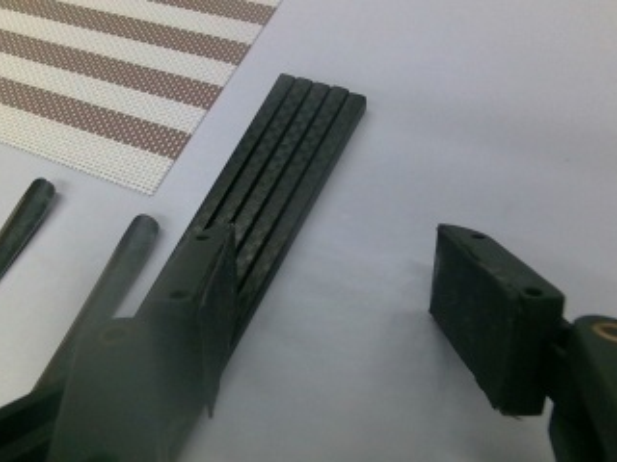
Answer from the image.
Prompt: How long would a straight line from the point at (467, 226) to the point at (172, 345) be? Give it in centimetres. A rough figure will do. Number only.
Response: 9

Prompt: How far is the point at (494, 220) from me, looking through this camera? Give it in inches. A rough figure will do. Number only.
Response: 5

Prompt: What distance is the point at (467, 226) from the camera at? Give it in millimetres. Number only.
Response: 120

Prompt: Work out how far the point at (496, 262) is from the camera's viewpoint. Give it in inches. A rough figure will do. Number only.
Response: 3

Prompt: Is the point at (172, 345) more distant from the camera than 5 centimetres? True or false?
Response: True

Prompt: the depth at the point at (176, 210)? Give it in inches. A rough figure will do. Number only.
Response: 5

